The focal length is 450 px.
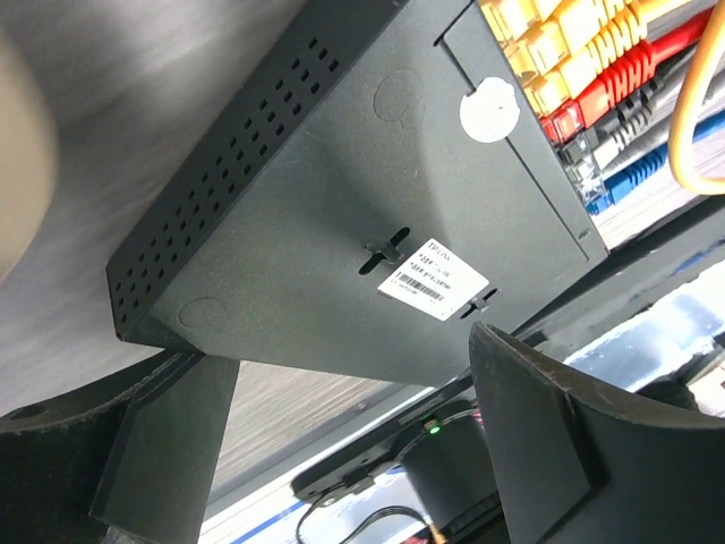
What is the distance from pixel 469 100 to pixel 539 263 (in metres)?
0.087

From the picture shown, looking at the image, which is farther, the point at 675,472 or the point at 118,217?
the point at 118,217

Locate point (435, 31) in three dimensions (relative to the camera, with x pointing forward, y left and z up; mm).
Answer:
(79, -13, 43)

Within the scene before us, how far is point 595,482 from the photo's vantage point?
0.071m

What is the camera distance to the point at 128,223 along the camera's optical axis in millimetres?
107

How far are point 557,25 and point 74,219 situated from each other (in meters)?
0.127

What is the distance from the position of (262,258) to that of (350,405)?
169mm

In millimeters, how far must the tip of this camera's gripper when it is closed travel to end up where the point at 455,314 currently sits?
40

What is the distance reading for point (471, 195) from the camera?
0.381ft

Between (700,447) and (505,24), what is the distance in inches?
3.96

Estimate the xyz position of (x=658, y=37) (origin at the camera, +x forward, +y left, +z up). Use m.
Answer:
(0.137, -0.092, 0.074)

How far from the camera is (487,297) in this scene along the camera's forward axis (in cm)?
16.4

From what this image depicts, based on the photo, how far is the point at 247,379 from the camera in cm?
18.0

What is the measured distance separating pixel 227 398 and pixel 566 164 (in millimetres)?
132

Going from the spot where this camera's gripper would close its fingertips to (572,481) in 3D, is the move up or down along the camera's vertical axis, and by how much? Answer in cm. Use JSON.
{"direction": "down", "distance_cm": 1.8}

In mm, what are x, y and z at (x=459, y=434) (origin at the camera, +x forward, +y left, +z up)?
(286, -62, -103)

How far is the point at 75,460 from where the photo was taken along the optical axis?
6.2 centimetres

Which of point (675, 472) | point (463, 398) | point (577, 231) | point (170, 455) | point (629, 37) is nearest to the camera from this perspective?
point (675, 472)

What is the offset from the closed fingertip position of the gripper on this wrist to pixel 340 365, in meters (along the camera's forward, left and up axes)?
(0.005, 0.005, -0.013)

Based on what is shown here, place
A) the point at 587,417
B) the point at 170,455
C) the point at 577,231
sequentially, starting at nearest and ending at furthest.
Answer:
1. the point at 587,417
2. the point at 170,455
3. the point at 577,231

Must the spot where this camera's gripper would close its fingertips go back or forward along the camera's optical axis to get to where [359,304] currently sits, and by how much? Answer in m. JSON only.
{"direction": "back", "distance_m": 0.018}

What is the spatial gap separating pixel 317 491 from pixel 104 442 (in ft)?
0.882

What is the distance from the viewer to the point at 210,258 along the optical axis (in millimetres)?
95

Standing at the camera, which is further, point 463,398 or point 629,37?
point 463,398

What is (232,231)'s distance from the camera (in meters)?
0.092

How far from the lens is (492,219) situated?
128 millimetres

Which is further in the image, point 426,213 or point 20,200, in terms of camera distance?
point 426,213
